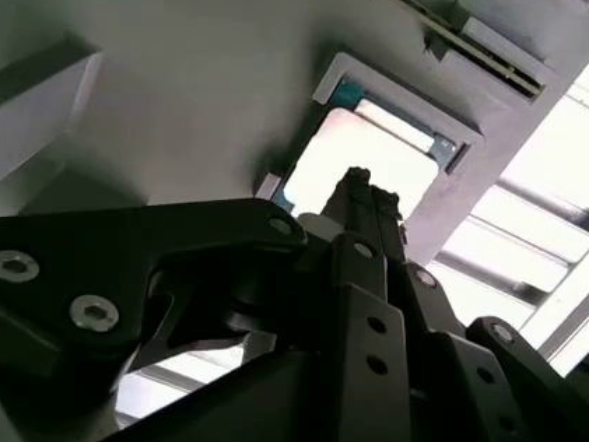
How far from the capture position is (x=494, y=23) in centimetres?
17.7

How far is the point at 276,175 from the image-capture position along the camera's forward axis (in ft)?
0.64

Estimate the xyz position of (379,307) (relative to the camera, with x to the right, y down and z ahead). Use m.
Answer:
(0.015, 0.015, 0.097)

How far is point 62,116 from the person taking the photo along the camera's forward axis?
18.9 cm

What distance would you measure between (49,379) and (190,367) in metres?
0.20

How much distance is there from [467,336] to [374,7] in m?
0.11

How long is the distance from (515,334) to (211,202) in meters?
0.07

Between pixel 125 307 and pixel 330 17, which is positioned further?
pixel 330 17

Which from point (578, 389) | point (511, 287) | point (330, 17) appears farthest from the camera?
point (578, 389)

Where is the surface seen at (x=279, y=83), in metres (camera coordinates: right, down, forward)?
(-0.005, -0.047, 0.191)

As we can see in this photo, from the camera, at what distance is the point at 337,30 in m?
0.18

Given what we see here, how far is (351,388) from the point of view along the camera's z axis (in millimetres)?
74

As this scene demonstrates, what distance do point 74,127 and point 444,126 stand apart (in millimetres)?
130

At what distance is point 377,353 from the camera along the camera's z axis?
0.277ft

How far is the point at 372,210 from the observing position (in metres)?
0.15

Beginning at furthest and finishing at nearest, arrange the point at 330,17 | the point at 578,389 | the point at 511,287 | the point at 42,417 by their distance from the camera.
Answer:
the point at 578,389, the point at 511,287, the point at 330,17, the point at 42,417

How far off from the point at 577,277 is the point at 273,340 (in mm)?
170

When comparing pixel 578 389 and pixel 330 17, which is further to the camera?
pixel 578 389

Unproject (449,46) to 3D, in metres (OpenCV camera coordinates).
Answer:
(0.045, -0.050, 0.160)

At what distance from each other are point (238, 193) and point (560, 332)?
15.5 centimetres

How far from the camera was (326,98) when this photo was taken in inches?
7.07

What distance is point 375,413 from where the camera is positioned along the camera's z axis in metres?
0.07

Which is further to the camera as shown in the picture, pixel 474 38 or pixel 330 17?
pixel 330 17
